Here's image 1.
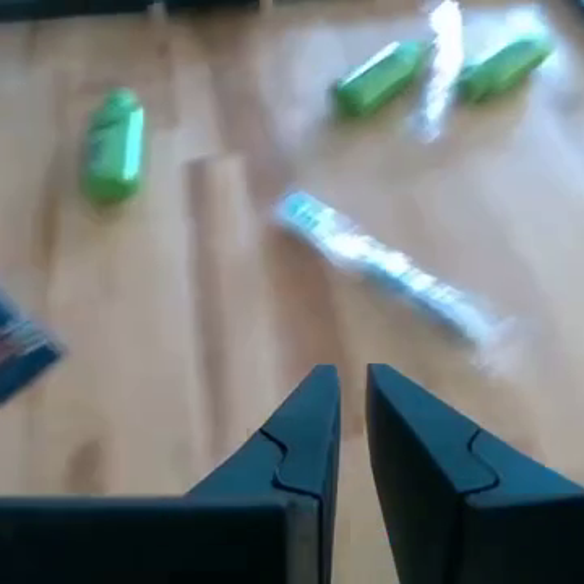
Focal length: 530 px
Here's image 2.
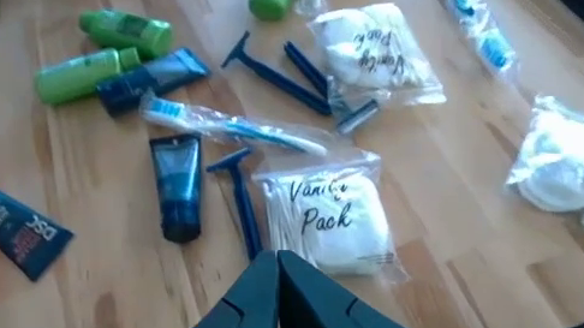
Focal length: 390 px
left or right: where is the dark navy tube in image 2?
Left
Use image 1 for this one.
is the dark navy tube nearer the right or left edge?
Left
